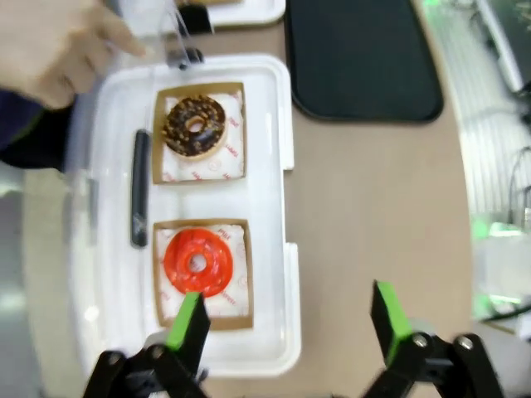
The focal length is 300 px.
Is the chocolate donut at x=194, y=126's width under 18 cm?
yes

What's the distance from my viewpoint to the chocolate donut at x=194, y=126? Measure in cm. Roughly is fine. Number only.
42

